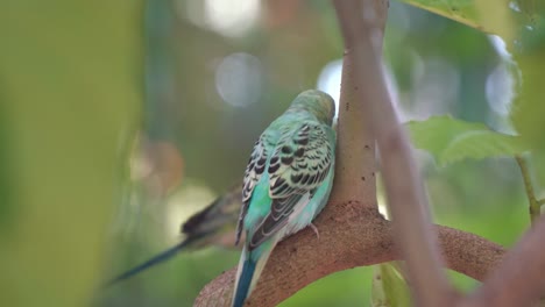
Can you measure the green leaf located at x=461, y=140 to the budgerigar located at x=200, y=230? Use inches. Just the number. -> 11.3
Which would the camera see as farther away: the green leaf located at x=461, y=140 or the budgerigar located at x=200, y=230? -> budgerigar
